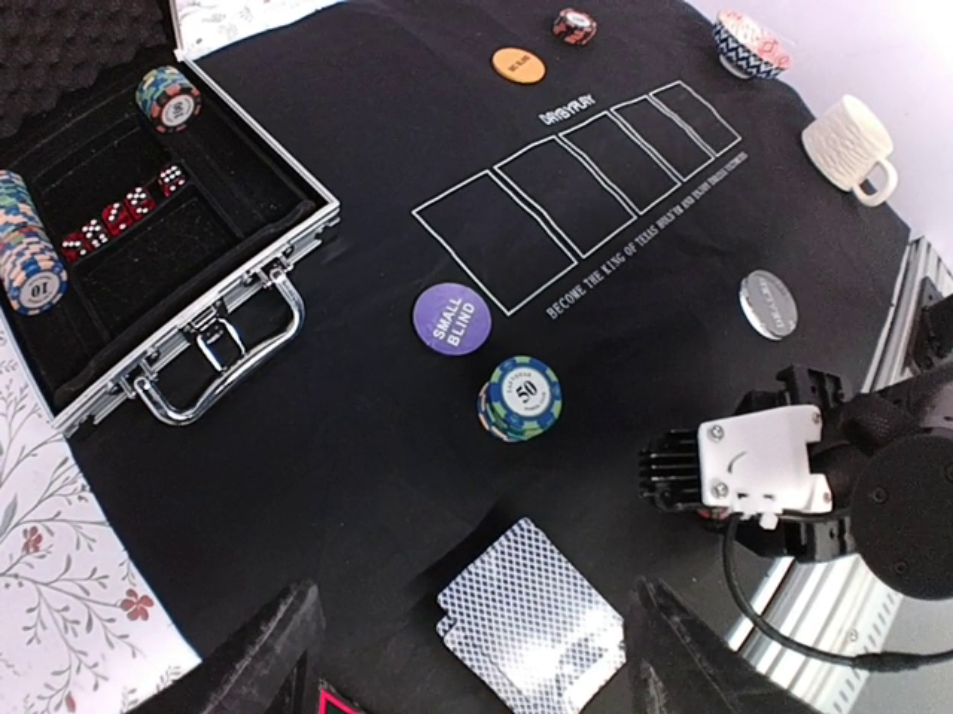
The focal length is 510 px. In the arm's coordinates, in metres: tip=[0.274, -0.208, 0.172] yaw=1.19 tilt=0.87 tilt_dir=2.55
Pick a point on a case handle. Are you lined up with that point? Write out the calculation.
Case handle: at (170, 415)
Going straight down, the gripper lands at: (397, 574)
Gap right in the image ~ -0.126 m
Gap up in the image ~ 0.071 m
Image right, in the arm's axes = (cos(yaw), sin(yaw)) = (cos(1.19), sin(1.19)) = (0.372, 0.928)
Image up, in the arm's axes = (-sin(yaw), cos(yaw)) = (-0.928, 0.372)
Move = gap right * image right + gap up * image up = -0.126 * (0.372, 0.928) + 0.071 * (-0.928, 0.372) = (-0.113, -0.091) m
Goal = tip + move = (0.274, -0.208) + (-0.113, -0.091) = (0.161, -0.299) m
Length of the move = sqrt((-0.113)**2 + (-0.091)**2) = 0.145 m
Lined up (within 0.02 m)? 0.145 >= 0.02, so no
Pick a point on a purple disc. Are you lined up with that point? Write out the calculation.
Purple disc: at (451, 316)
Going straight down, the gripper lands at: (397, 574)
Gap right in the image ~ 0.027 m
Gap up in the image ~ 0.149 m
Image right, in the arm's axes = (cos(yaw), sin(yaw)) = (cos(1.19), sin(1.19)) = (0.372, 0.928)
Image up, in the arm's axes = (-sin(yaw), cos(yaw)) = (-0.928, 0.372)
Move = gap right * image right + gap up * image up = 0.027 * (0.372, 0.928) + 0.149 * (-0.928, 0.372) = (-0.128, 0.080) m
Goal = tip + move = (0.274, -0.208) + (-0.128, 0.080) = (0.146, -0.128) m
Length of the move = sqrt((-0.128)**2 + 0.080**2) = 0.151 m
Lined up (within 0.02 m)? 0.151 >= 0.02, so no
